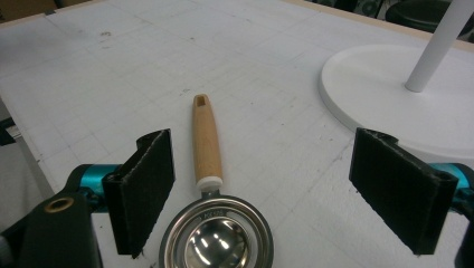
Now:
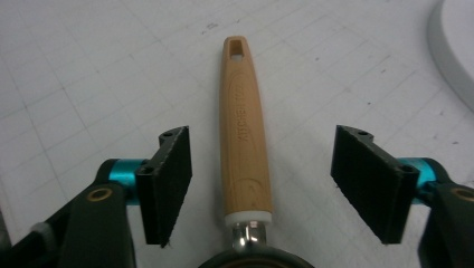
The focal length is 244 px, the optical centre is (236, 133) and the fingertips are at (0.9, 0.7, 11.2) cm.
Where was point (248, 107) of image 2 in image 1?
[208, 129]
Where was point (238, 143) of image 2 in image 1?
[202, 147]
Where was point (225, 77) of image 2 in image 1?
[194, 117]
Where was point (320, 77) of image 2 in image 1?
[253, 113]
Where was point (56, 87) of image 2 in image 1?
[87, 134]
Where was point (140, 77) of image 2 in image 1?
[142, 123]
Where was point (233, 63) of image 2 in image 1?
[199, 108]
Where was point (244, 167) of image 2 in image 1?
[206, 157]
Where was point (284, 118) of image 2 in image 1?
[232, 137]
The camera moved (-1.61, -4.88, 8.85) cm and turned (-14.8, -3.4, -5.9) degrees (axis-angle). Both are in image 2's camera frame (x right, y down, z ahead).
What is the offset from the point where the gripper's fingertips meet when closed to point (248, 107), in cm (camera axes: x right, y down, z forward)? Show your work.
Same point in image 1: (208, 129)
Lens distortion: small
With the camera's turn undone = (208, 129) rotated by (14.8, 3.4, 5.9) degrees = (226, 62)
Parallax in y = 62 - 107 = -45 px
Pixels from centre = 62 - 133 = -71 px
Depth = (focal length · move down - pixels from centre · move ahead) / parallax = (244 · (-4.88) - (-71) · 8.85) / (-45) = (-1190.72 - (-628.35)) / (-45) = -562.37 / (-45) = 12.5 cm
Right of the camera = (x - centre x) · depth / focal length = (248 - 236) · 12.5 / 244 = 0.6 cm
Down from the camera = (y - centre y) · depth / focal length = (107 - 133) · 12.5 / 244 = -1.3 cm
Offset = (right, down, depth) - fingertips = (0.6, -1.3, 12.5) - (0.9, 0.7, 11.2) = (-0.3, -2.0, 1.3) cm
Would closing now pinch that exact spot? no
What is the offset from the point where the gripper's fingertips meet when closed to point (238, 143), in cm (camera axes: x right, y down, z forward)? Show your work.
Same point in image 1: (202, 147)
Lens distortion: small
With the camera's turn undone = (202, 147) rotated by (14.8, 3.4, 5.9) degrees = (218, 81)
Parallax in y = 81 - 143 = -62 px
Pixels from centre = 81 - 133 = -52 px
Depth = (focal length · move down - pixels from centre · move ahead) / parallax = (244 · (-4.88) - (-52) · 8.85) / (-62) = (-1190.72 - (-460.2)) / (-62) = -730.52 / (-62) = 11.8 cm
Right of the camera = (x - centre x) · depth / focal length = (238 - 236) · 11.8 / 244 = 0.1 cm
Down from the camera = (y - centre y) · depth / focal length = (143 - 133) · 11.8 / 244 = 0.5 cm
Offset = (right, down, depth) - fingertips = (0.1, 0.5, 11.8) - (0.9, 0.7, 11.2) = (-0.8, -0.2, 0.6) cm
Would closing now pinch that exact spot? maybe
